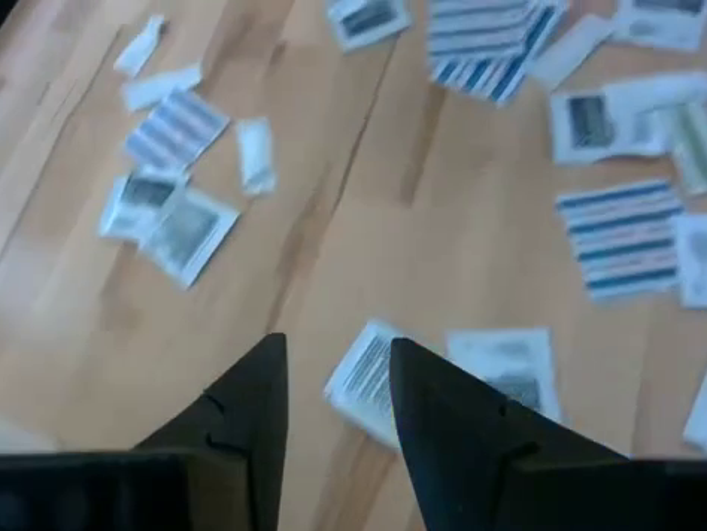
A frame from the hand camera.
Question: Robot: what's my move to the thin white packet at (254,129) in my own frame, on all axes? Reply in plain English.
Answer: I'd say 4.2 centimeters left, 3.5 centimeters up and 24.9 centimeters forward.

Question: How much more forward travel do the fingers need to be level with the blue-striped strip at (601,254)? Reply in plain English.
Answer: Roughly 14.7 centimeters ahead of the tips.

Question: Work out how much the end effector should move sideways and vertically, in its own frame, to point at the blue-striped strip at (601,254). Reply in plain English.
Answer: To center the blue-striped strip at (601,254) on the tool axis, the gripper moves 15.0 centimeters right and 2.2 centimeters down.

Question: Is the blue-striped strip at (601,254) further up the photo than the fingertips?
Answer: Yes.

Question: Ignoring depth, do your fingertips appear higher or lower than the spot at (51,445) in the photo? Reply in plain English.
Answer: In the photo, the fingertips appear higher than the spot at (51,445).

